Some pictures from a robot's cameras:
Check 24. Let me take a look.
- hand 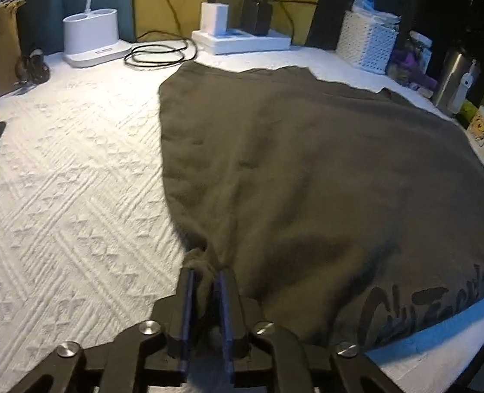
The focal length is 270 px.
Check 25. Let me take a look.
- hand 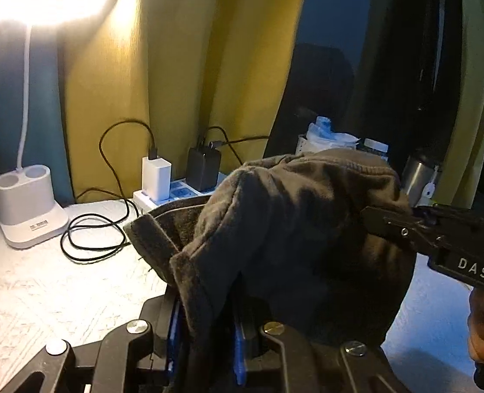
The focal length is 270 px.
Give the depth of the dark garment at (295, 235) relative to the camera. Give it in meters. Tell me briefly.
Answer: Maybe 0.139 metres.
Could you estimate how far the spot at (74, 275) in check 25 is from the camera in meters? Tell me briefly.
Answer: Approximately 0.247 metres.
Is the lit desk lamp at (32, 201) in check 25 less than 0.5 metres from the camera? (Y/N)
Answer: Y
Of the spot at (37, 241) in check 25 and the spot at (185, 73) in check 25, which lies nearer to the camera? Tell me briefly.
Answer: The spot at (37, 241) in check 25 is nearer the lens.
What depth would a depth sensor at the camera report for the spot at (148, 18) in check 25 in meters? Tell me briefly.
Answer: 0.260 metres, roughly.
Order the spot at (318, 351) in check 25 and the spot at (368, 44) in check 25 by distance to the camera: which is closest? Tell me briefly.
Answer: The spot at (318, 351) in check 25, by the look of it.
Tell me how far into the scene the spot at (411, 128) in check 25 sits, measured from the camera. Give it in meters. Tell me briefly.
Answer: Looks like 0.889 metres.
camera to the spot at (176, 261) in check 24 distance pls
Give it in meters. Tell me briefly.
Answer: 0.149 metres, roughly.
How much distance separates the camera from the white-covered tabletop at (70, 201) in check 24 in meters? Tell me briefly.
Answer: Somewhere near 0.158 metres.
